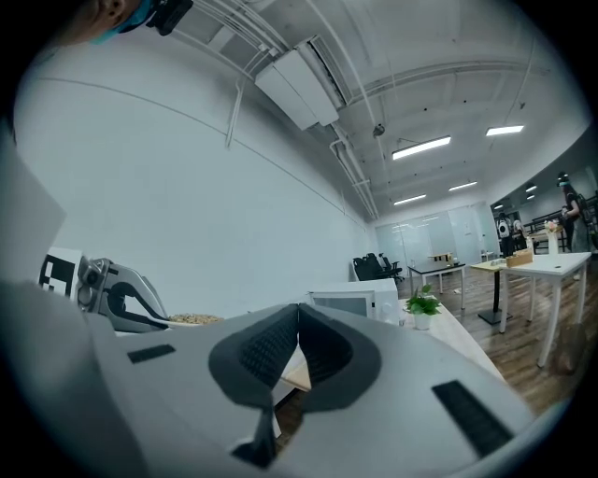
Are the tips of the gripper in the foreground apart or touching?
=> The gripper looks closed, with its tips touching.
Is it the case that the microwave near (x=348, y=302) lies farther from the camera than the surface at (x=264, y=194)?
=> No.
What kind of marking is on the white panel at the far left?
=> It has a black-and-white blocky square pattern, like a printed marker.
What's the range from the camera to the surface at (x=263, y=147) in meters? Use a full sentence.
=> Measured from the camera, the surface at (x=263, y=147) is 1.214 meters away.
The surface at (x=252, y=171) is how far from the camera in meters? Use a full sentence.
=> Looking through the camera, the surface at (x=252, y=171) is about 1.045 meters away.
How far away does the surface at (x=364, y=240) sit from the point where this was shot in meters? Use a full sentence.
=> The z-distance from the camera to the surface at (x=364, y=240) is 4.426 meters.
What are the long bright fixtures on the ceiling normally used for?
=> Lighting the room
